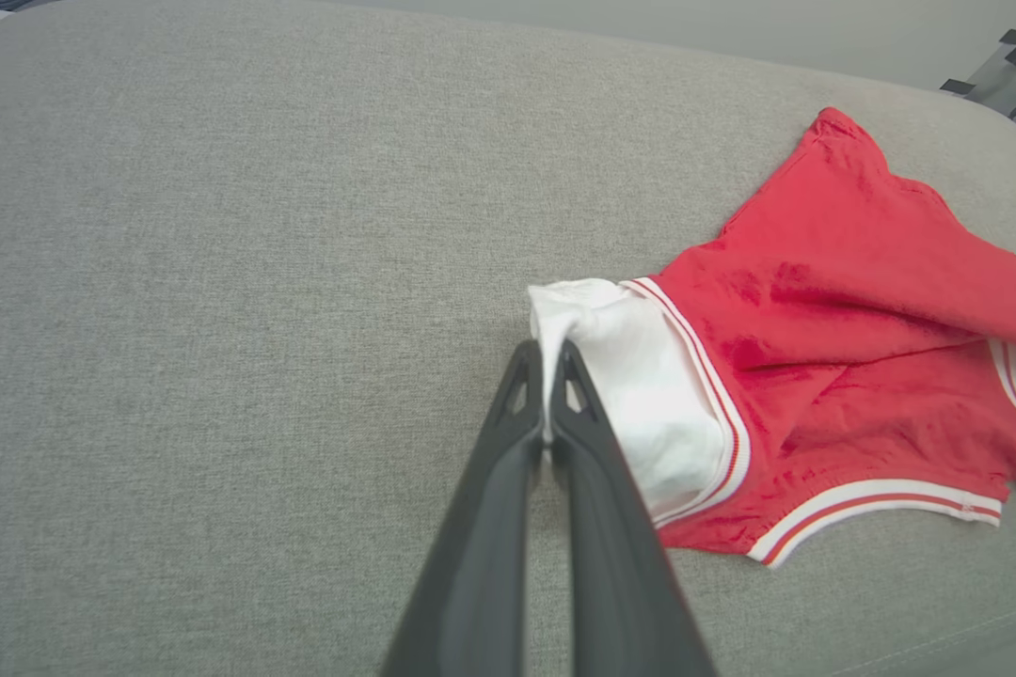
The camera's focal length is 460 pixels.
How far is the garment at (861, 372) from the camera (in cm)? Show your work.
Actual size ≈ 21.1 cm
Edges: (754, 196), (947, 514)
Size in pixels = √((947 - 754)² + (514 - 196)²) = 372 px
Distance = focal length · actual size / size in pixels = 460 · 21.1 / 372 = 26.1 cm
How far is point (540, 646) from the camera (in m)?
0.176
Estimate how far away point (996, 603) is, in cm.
22.5
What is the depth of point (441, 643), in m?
0.051
